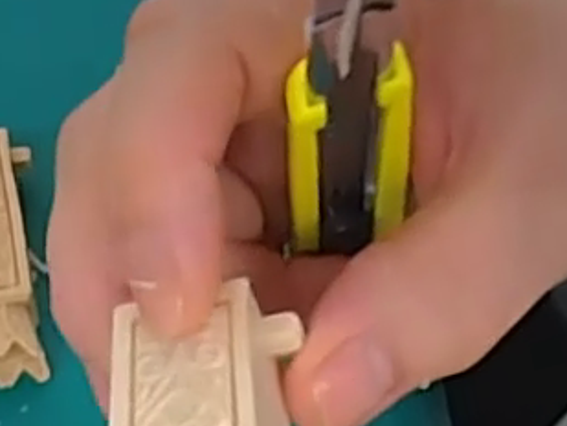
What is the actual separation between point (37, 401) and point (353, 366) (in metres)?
0.127

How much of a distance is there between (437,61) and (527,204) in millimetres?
25

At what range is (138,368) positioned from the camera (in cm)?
14.4

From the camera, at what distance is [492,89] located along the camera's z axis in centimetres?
17.3

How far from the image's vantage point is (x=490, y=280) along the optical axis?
162mm

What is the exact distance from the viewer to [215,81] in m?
0.145

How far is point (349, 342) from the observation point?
0.507ft

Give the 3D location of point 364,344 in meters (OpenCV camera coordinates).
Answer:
(0.011, 0.018, 0.156)

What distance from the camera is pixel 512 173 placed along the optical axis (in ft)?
0.545

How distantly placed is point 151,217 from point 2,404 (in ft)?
0.454

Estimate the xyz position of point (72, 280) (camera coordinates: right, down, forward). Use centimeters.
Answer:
(-3.1, 1.0, 16.2)

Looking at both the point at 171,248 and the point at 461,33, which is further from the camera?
the point at 461,33

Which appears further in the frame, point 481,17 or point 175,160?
point 481,17

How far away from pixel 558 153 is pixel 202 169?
0.059m

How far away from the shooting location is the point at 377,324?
0.512 ft

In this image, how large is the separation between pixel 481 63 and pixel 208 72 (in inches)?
1.91

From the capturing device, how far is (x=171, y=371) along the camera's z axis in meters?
0.142

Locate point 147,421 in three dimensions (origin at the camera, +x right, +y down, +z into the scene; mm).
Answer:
(-17, 26, 138)

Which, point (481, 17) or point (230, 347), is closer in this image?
point (230, 347)

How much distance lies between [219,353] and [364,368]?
2.4 cm

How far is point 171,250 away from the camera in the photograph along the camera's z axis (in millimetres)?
138
